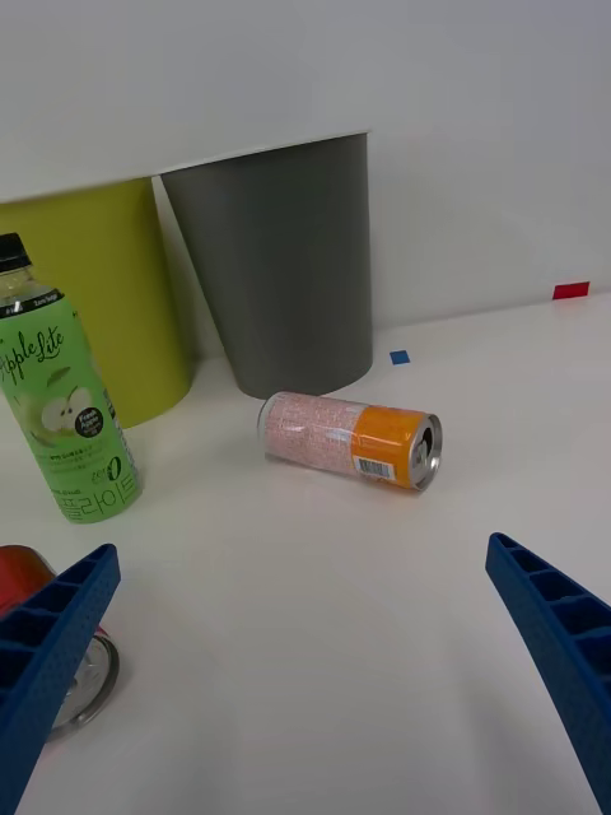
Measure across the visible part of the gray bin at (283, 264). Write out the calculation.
Actual size ≈ 16.5 cm
Edge pixels: (202, 289), (369, 258)
Apparent size = √((369 - 202)² + (289 - 258)²) = 170 px
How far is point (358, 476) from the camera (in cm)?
37.1
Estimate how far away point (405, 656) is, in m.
0.24
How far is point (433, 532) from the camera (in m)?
0.31
